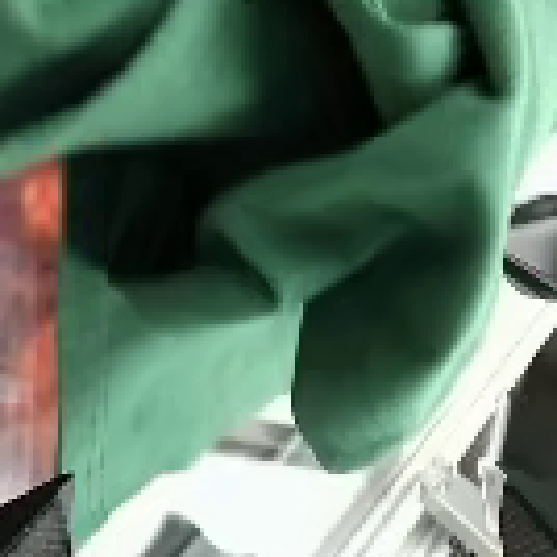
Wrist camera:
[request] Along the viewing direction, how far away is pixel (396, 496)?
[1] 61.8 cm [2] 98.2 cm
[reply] 1
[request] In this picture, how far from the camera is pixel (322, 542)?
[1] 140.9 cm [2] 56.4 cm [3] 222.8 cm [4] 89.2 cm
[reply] 2
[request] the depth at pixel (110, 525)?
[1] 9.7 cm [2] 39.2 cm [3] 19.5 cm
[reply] 2
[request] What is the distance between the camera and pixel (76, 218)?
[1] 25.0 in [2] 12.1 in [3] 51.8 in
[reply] 2
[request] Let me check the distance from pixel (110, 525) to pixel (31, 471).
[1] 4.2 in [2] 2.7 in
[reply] 2
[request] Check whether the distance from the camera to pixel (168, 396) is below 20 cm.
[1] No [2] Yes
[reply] 1
